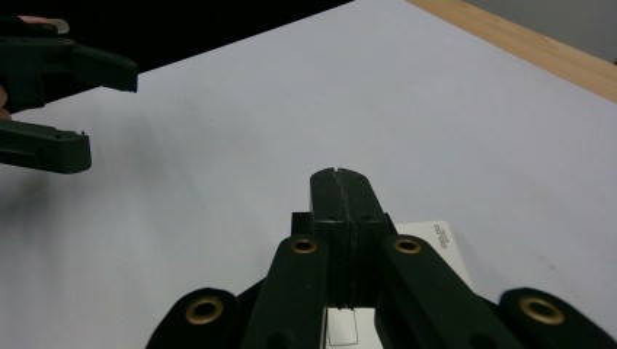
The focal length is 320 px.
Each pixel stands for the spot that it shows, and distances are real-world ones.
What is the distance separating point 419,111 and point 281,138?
127 millimetres

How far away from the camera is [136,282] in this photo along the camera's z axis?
0.204 metres

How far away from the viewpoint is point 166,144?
28.5 centimetres

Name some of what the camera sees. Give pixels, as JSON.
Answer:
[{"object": "strip", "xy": [444, 252]}]

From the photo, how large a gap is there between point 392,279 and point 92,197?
0.268 m

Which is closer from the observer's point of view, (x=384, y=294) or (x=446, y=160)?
(x=384, y=294)

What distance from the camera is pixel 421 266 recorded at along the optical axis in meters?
0.063

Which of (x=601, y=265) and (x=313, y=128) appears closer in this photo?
(x=601, y=265)

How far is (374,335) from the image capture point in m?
0.151

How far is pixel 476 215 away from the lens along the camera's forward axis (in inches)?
8.44

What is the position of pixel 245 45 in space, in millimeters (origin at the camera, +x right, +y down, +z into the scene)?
(-77, -158, 388)

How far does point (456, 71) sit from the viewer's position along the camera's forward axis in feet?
1.043

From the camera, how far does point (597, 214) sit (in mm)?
207

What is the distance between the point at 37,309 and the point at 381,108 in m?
0.295

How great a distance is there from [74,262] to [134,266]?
4.5cm

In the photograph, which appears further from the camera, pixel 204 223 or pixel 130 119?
pixel 130 119

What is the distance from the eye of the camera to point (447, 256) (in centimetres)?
17.3

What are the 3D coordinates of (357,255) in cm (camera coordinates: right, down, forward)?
(1.2, 1.9, 7.5)
